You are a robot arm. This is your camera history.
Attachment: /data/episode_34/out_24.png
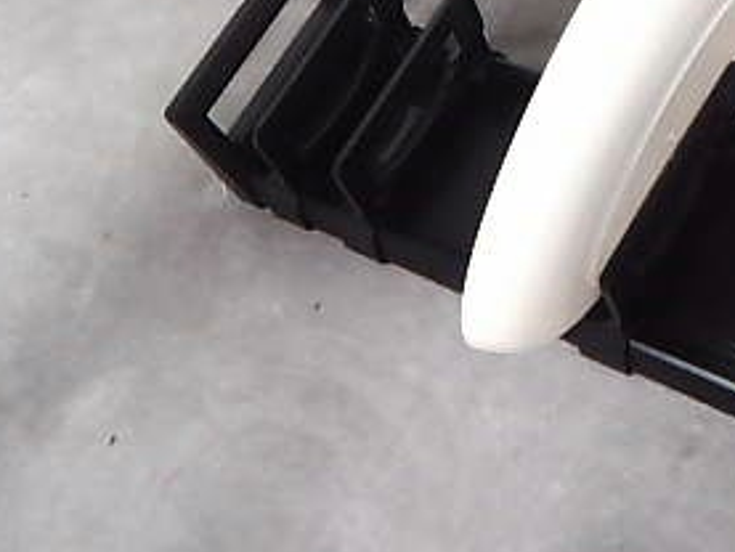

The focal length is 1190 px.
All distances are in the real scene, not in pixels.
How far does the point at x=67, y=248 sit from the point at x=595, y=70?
39.4 cm

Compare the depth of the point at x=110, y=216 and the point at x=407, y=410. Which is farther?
The point at x=110, y=216

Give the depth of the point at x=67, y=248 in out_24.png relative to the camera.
65.9 cm

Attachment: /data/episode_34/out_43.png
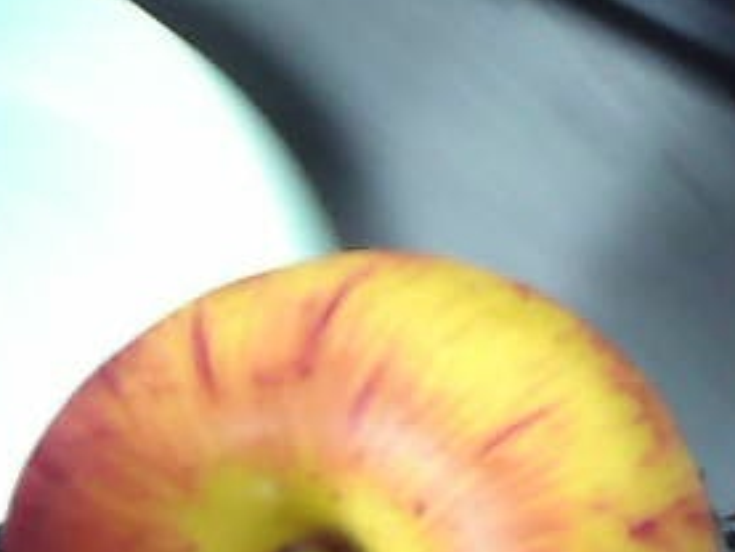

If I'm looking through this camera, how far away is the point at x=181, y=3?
28.3 cm

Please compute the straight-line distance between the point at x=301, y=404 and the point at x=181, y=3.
19.7 cm

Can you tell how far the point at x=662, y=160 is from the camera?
26.1 cm

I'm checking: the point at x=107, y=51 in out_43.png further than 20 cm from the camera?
Yes

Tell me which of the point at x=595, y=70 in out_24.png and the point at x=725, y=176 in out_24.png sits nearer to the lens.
The point at x=595, y=70 in out_24.png

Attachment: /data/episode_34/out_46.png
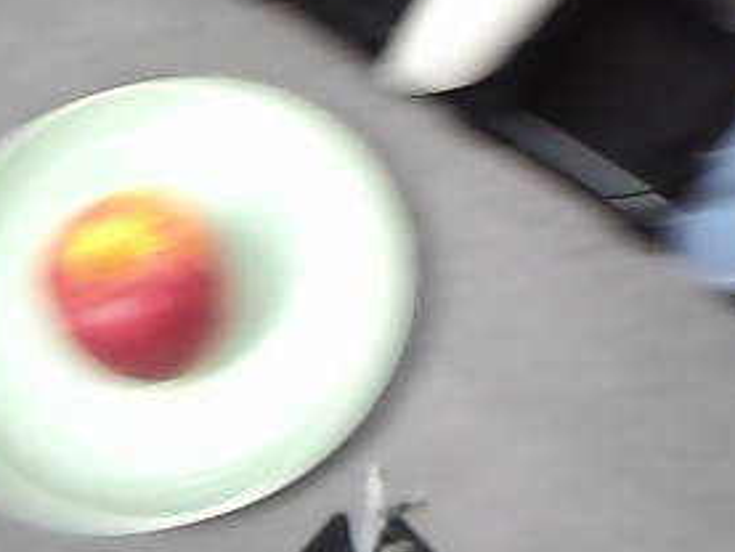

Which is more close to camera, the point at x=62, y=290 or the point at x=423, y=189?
The point at x=62, y=290

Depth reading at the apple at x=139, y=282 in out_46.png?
44.3 cm

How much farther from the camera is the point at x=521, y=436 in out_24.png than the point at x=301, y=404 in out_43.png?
39.8 cm

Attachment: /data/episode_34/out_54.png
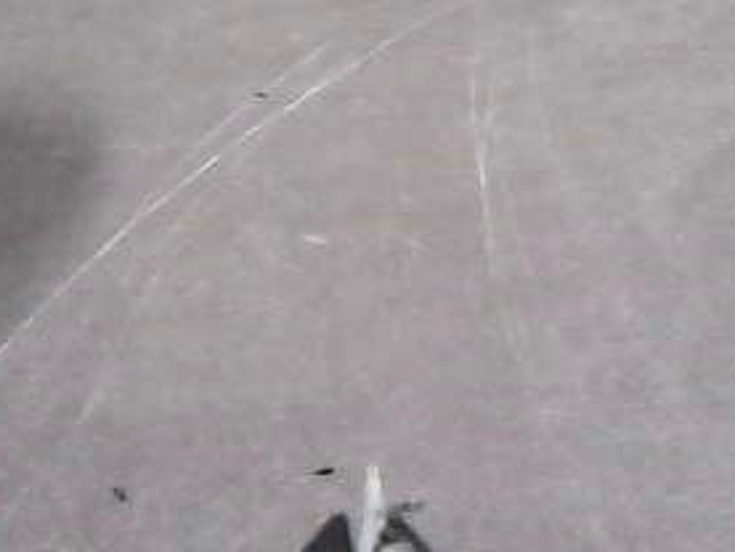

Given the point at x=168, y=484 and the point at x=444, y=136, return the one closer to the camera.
The point at x=168, y=484

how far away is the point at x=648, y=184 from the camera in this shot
44.8 cm

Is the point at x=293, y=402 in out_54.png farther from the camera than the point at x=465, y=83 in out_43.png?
Yes

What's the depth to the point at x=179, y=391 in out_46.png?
49.3 cm

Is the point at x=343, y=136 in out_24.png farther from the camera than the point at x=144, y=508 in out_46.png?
Yes

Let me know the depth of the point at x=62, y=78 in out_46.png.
56.2 cm

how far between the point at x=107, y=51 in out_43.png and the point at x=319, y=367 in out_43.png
18.0 cm

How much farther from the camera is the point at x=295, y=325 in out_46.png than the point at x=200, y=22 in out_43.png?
22.1 cm

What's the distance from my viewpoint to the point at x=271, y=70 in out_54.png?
53.3 cm

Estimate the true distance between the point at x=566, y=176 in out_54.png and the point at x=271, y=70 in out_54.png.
15.3 cm

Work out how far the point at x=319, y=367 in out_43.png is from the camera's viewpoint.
10.6 cm

